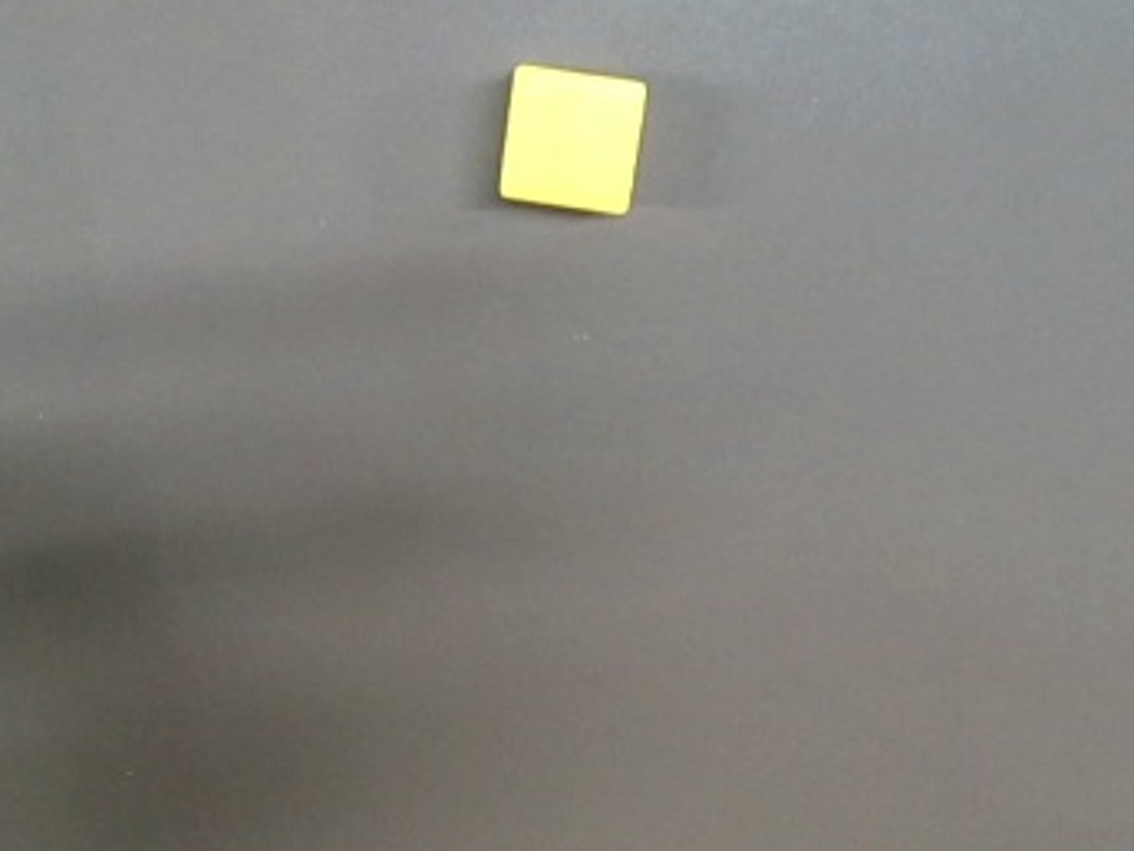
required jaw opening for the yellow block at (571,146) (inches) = 2.0
